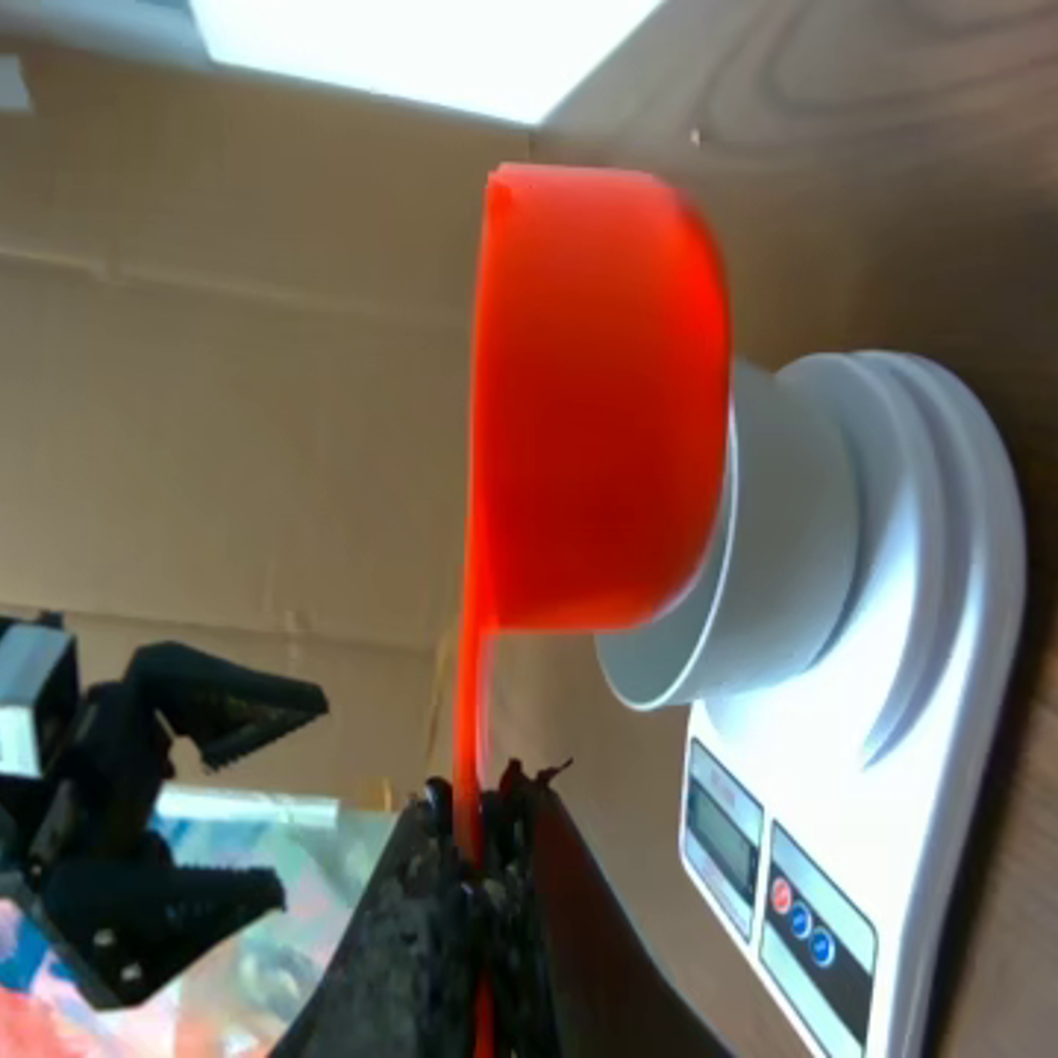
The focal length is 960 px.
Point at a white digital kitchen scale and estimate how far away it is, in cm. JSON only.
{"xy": [839, 753], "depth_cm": 27.9}
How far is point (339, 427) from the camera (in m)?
1.081
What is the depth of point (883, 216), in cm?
34.9
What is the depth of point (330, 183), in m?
1.034
